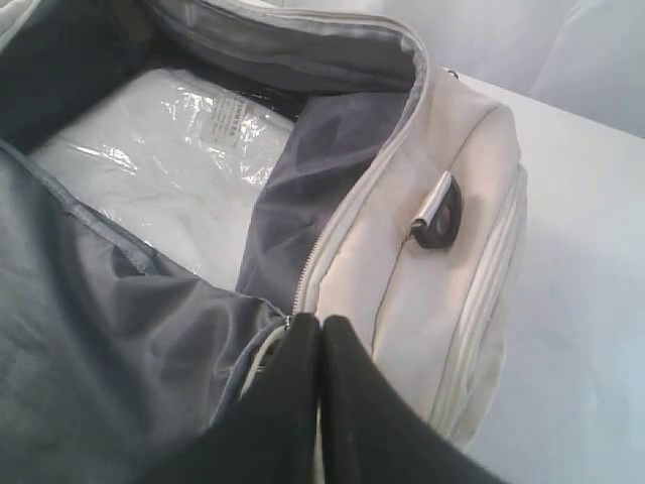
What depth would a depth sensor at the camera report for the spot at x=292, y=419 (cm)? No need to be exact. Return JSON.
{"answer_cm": 7}
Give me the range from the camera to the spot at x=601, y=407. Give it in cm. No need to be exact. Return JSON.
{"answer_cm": 40}
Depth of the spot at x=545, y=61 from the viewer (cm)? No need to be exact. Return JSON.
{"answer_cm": 71}
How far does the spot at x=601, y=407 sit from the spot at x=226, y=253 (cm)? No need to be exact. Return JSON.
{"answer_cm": 34}
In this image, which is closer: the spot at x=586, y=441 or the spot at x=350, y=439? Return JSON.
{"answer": "spot at x=350, y=439"}
